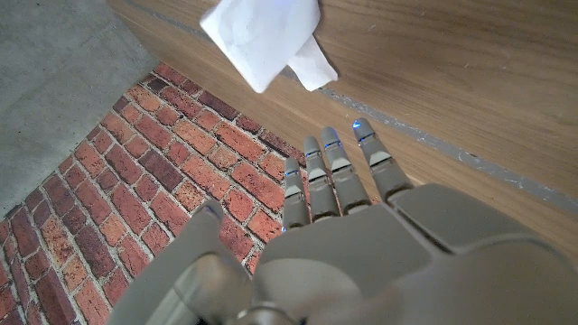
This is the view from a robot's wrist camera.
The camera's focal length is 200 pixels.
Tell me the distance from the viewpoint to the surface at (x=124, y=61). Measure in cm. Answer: Looks like 76.3 centimetres.
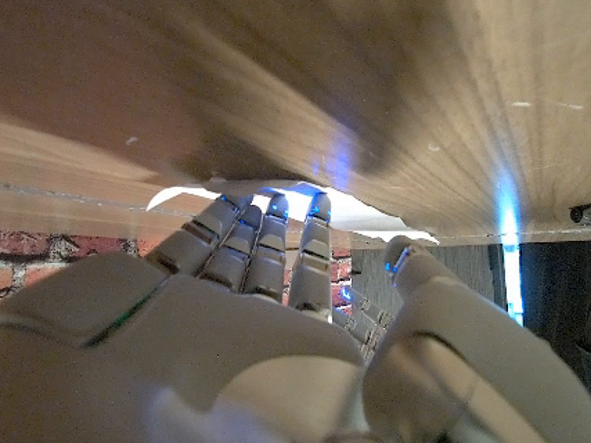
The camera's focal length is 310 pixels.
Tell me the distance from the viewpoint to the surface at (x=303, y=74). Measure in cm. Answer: Looks like 9.0 centimetres.
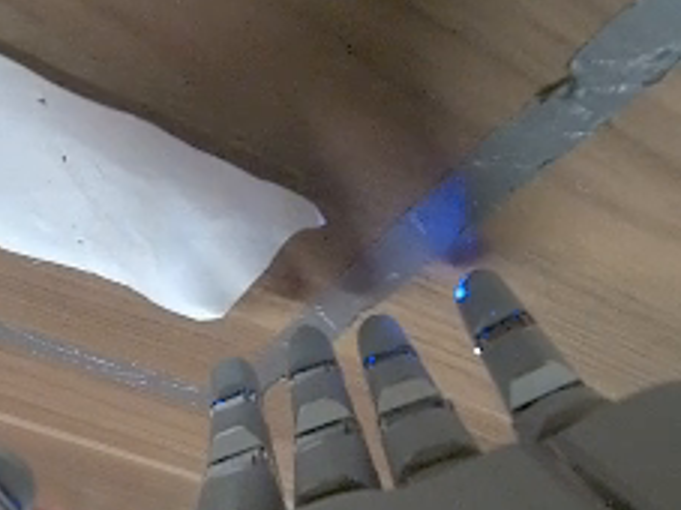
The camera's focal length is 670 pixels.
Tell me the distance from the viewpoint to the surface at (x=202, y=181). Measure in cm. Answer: Looks like 18.7 centimetres.
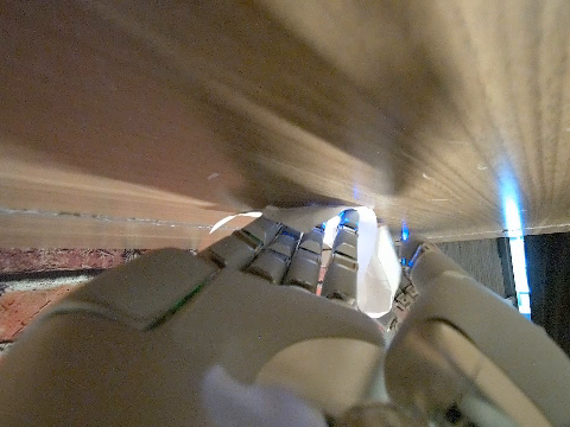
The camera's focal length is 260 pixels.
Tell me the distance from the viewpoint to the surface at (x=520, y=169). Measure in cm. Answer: Looks like 13.3 centimetres.
